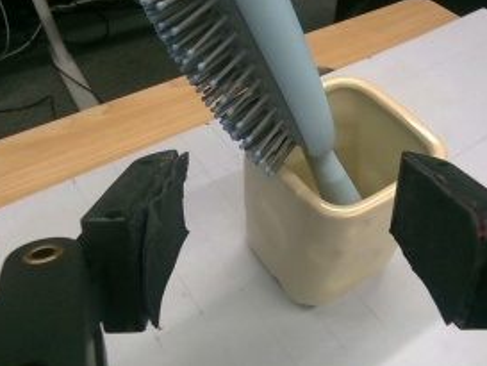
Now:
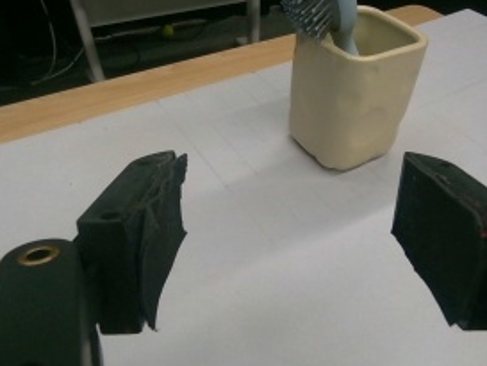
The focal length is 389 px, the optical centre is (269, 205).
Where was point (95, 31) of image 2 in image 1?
[53, 1]
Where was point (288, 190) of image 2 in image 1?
[243, 342]
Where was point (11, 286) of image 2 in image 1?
on the gripper
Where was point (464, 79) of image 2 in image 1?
[482, 124]
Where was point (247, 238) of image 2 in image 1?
out of view
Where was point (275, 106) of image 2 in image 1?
[233, 182]
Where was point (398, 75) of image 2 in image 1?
hidden
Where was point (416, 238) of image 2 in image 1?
on the gripper
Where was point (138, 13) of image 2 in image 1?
out of view
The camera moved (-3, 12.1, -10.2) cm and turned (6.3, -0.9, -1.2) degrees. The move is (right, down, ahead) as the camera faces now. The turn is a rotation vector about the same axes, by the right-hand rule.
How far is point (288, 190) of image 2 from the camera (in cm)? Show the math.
Match in image 1: (243, 342)
Lens distortion: small
Corrected for the turn = (243, 342) rotated by (-6.3, 0.9, 1.2) degrees = (245, 392)
Shift in y = 392 − 190 = 202 px
Pixels from centre = 392 − 205 = 187 px
Depth = (focal length × move down − pixels from centre × move ahead) / shift = (389 × 12.1 − 187 × (-10.2)) / 202 = (4706.9 − (-1907.4)) / 202 = 6614.3 / 202 = 32.7 cm
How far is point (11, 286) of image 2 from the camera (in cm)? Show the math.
Match in image 1: it moves with the camera, so can't triangulate
Depth ≈ 6.4 cm
